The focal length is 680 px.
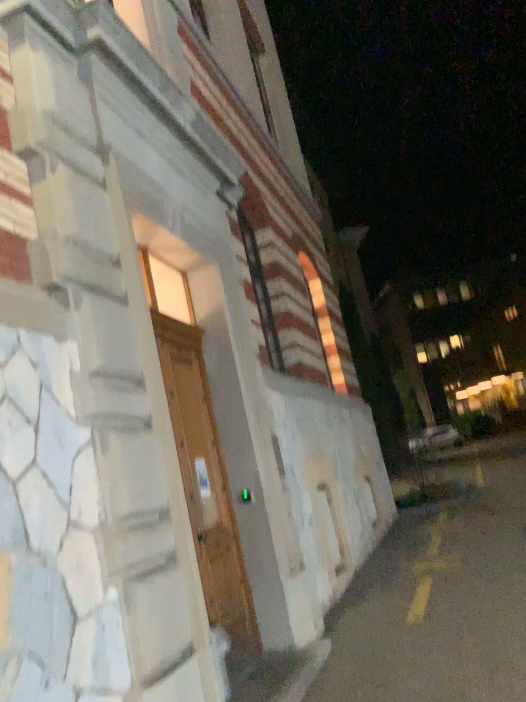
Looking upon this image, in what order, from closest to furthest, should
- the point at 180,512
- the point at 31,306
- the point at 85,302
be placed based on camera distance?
1. the point at 31,306
2. the point at 85,302
3. the point at 180,512

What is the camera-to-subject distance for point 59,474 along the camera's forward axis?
3.14m

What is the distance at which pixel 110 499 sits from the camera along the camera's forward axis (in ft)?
11.3

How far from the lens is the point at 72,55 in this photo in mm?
4219

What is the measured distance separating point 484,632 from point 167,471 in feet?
8.81

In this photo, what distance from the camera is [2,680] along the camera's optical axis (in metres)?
2.46

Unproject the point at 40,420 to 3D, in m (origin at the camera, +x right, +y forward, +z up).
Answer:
(-1.02, 3.10, -0.32)

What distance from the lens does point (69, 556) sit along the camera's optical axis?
9.96 feet

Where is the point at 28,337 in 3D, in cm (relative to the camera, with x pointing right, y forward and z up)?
(-111, 318, 6)

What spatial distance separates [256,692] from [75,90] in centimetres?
395

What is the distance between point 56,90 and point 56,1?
1.78ft

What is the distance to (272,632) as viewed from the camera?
493 centimetres

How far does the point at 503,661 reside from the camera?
4400 mm

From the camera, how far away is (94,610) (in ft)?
10.3

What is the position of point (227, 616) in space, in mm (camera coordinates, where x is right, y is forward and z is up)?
(-237, 4573, -1791)

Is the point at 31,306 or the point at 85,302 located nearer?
the point at 31,306

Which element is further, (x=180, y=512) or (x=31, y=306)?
(x=180, y=512)

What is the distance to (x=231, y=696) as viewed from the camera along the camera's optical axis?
420cm

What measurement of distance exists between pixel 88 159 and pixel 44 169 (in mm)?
410

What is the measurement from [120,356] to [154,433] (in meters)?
0.49

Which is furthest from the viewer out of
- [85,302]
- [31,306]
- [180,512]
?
[180,512]

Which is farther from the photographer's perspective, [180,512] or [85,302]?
[180,512]

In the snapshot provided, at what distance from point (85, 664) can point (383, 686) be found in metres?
2.25
